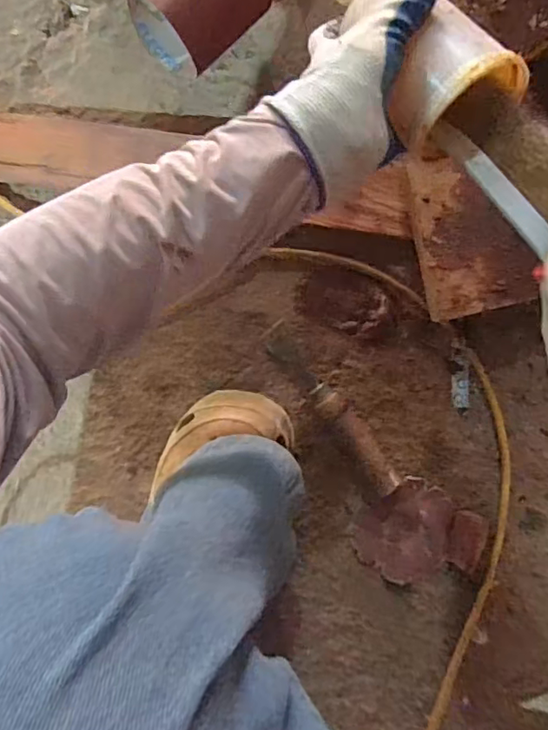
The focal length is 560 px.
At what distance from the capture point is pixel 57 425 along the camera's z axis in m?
0.591

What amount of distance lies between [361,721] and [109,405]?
0.397m

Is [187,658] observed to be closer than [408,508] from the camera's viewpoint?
Yes

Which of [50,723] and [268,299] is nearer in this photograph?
[50,723]

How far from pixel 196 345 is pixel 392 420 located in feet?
0.682

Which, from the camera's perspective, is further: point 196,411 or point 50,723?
point 196,411

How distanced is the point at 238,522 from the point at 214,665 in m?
0.106

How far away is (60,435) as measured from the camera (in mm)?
593

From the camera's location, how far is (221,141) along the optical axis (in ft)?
0.922

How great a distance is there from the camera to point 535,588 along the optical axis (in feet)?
1.768

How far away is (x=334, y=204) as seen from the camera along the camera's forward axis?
1.658 ft

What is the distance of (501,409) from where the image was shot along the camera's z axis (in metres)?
0.516

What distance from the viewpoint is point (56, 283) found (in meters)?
0.264

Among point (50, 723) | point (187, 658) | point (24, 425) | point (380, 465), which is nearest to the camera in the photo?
point (50, 723)

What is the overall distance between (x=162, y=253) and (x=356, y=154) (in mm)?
115

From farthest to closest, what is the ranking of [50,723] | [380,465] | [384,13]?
1. [380,465]
2. [384,13]
3. [50,723]

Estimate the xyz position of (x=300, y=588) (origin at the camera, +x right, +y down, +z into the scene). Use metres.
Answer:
(0.026, 0.215, 0.567)

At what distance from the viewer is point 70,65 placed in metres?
0.544

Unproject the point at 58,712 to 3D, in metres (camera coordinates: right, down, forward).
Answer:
(-0.053, 0.085, 0.150)

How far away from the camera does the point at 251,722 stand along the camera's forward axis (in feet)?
0.674

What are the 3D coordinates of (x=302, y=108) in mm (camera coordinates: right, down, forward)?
(15, -134, 276)

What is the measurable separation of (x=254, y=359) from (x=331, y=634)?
0.914 feet

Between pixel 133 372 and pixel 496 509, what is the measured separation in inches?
14.90
